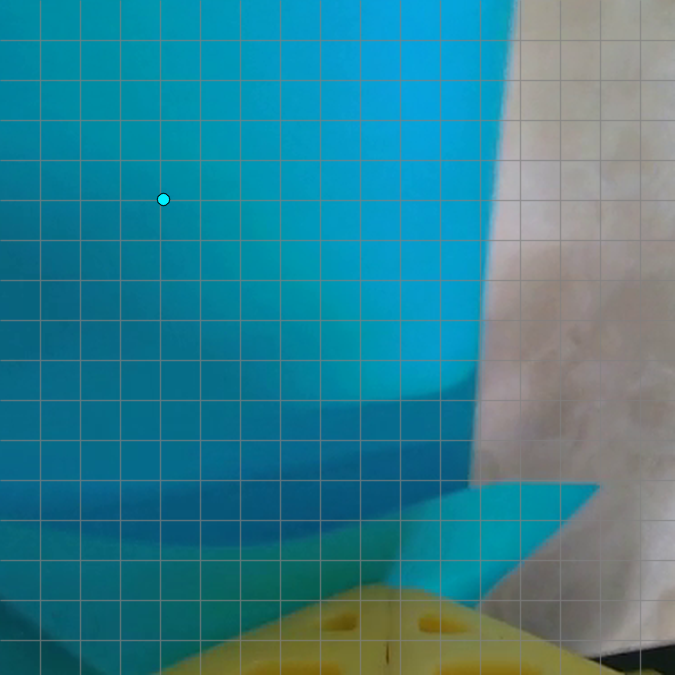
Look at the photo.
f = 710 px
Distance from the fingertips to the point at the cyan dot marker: 6.0 cm.
